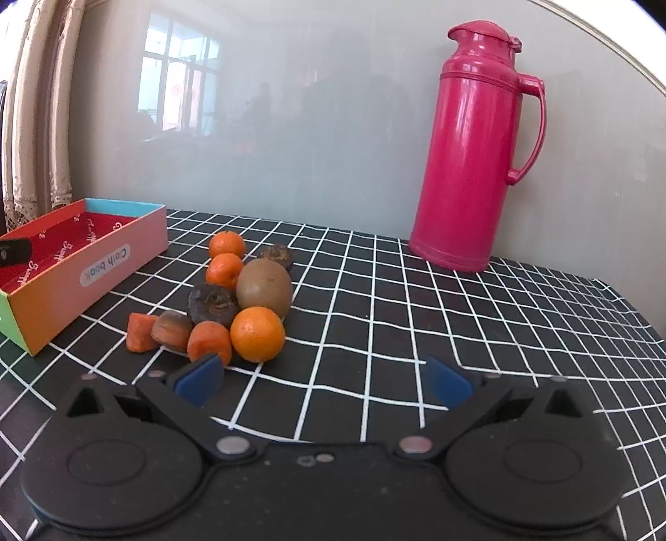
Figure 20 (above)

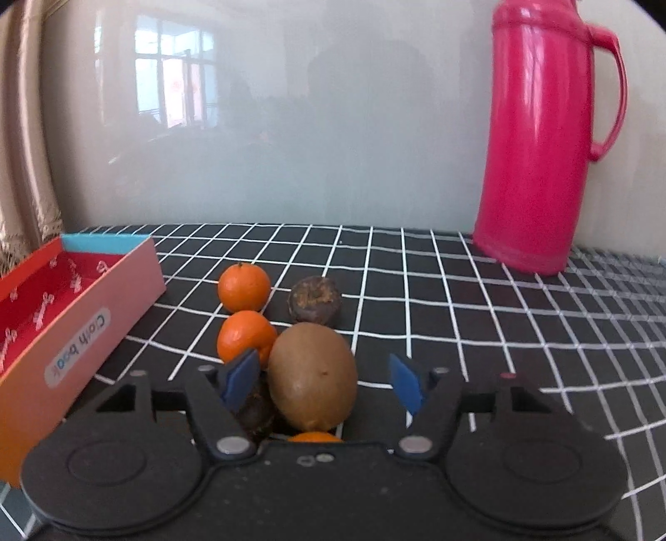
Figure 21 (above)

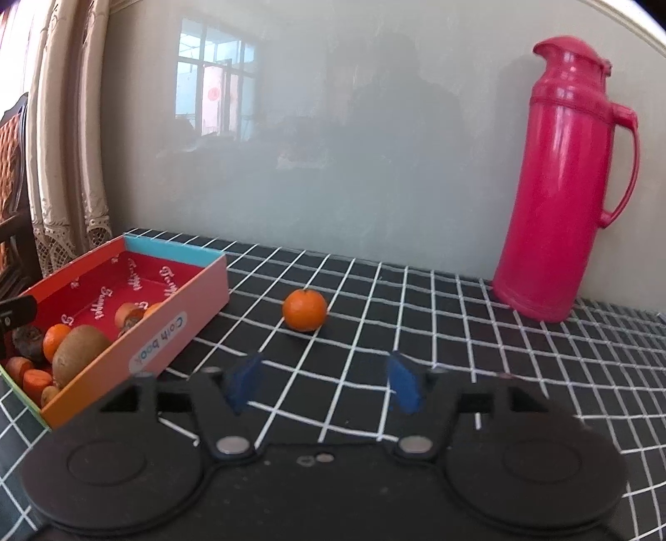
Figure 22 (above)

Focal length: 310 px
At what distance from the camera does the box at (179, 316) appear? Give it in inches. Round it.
10
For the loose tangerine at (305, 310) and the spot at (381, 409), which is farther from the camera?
loose tangerine at (305, 310)
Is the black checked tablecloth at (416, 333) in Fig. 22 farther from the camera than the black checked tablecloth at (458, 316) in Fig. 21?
Yes.
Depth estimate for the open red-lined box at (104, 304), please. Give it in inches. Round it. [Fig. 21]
8
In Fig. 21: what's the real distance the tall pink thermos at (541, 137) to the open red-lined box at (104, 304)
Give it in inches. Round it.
17
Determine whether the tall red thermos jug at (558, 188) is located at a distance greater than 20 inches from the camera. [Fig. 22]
No.
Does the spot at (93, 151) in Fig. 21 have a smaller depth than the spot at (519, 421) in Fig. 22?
No.
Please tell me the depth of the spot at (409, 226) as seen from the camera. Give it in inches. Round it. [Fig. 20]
21
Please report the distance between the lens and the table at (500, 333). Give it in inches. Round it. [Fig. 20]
11
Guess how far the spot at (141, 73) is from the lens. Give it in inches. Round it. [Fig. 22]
17
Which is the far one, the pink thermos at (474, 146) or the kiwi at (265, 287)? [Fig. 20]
pink thermos
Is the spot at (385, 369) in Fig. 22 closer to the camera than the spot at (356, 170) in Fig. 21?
Yes.
